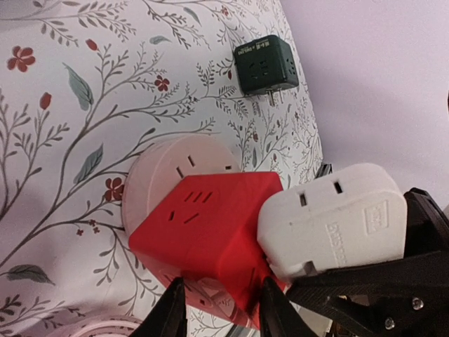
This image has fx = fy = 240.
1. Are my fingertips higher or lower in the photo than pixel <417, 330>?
Higher.
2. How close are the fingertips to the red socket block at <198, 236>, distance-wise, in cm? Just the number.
2.6
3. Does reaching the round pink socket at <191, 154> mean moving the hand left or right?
left
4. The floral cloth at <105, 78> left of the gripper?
Yes.
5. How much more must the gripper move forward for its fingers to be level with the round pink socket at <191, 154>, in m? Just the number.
0.077
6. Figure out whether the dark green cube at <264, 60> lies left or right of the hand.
right
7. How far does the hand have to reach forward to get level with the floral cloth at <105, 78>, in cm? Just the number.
8.2
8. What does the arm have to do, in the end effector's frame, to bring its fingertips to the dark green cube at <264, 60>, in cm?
4.4 to the right / 8.9 up / 20.4 forward
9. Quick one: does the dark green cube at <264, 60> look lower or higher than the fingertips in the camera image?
Higher.
